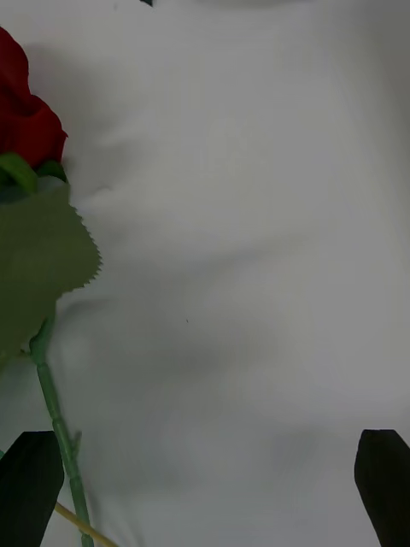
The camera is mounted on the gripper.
the surface at (390, 324) → the surface at (389, 158) length: 2.6 inches
lens-to-surface at (331, 235) distance: 5.4 inches
the surface at (48, 80) z distance from camera: 6.2 inches
viewer distance to the surface at (331, 88): 5.1 inches
the surface at (389, 158) depth estimate: 5.0 inches
point-to-point distance the surface at (331, 235)–the surface at (331, 88): 2.2 inches
depth to the surface at (390, 324): 5.3 inches
